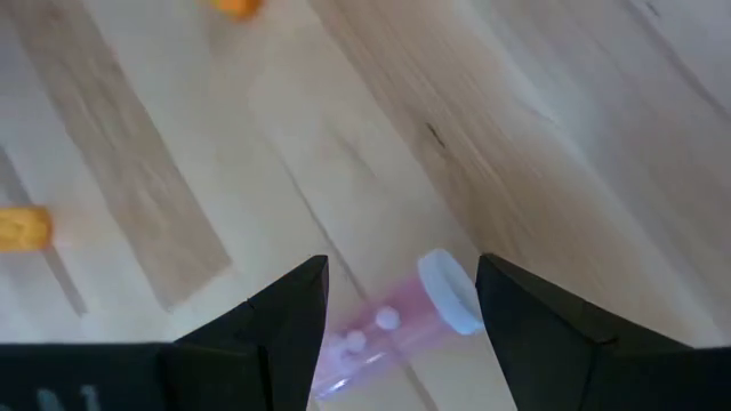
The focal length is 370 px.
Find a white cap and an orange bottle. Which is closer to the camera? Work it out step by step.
White cap: pixel (446, 279), depth ~ 12.2 cm
Orange bottle: pixel (26, 226), depth ~ 18.1 cm
Comparison: 12.2 < 18.1
Closer to the camera: white cap
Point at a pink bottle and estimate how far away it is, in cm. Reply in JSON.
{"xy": [430, 308], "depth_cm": 12.9}
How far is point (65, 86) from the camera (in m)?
0.183
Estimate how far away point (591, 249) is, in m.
0.113
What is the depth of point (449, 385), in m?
0.129
